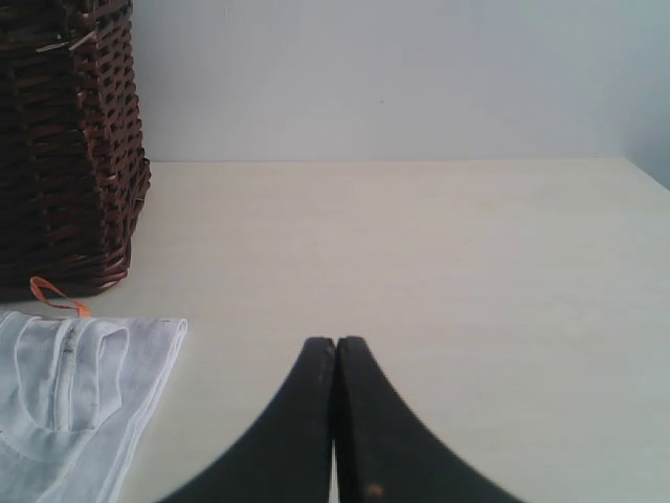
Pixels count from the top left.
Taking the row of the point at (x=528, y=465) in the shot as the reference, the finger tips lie above it.
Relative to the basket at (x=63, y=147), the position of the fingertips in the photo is lower.
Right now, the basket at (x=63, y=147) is 0.330 m from the gripper tips.
